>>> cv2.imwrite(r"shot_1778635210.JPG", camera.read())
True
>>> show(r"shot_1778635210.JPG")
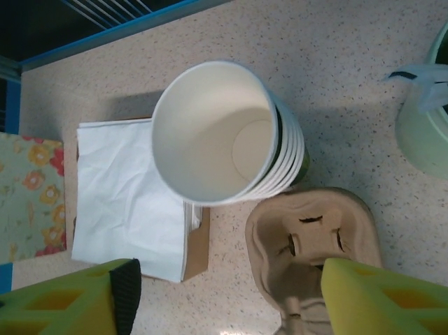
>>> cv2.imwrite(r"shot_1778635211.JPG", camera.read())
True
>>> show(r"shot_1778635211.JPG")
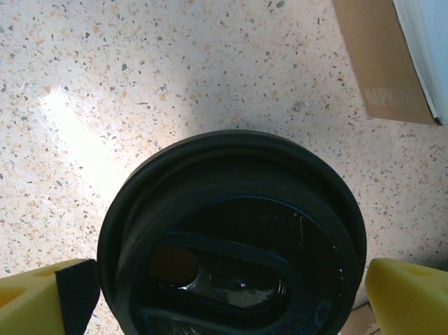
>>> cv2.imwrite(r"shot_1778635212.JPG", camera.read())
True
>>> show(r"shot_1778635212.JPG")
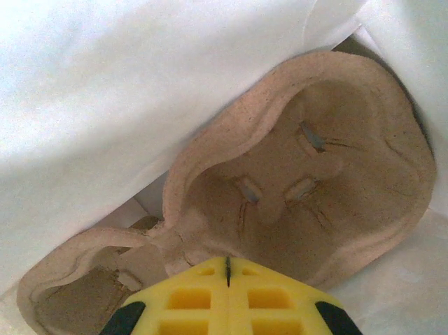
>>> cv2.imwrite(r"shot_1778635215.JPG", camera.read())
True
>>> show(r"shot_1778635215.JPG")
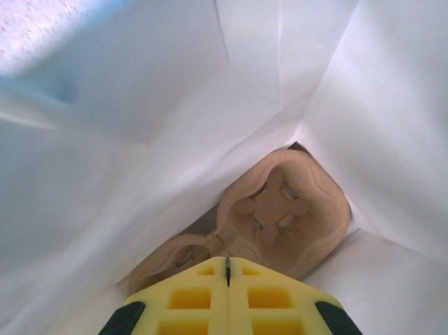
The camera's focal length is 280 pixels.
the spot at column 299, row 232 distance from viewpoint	256 millimeters
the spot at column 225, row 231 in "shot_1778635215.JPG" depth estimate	233 millimeters
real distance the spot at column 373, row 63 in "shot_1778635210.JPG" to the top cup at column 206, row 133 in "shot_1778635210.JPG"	213 millimeters
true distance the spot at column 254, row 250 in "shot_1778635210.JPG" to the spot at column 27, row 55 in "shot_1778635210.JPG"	691 millimeters
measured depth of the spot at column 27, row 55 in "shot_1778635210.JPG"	617 millimeters
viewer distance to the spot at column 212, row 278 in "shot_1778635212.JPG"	75 millimeters
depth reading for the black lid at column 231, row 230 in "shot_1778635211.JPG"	75 millimeters
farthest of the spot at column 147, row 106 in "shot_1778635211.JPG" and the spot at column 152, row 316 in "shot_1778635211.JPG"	the spot at column 147, row 106 in "shot_1778635211.JPG"
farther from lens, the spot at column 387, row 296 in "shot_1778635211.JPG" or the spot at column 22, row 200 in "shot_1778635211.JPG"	the spot at column 22, row 200 in "shot_1778635211.JPG"
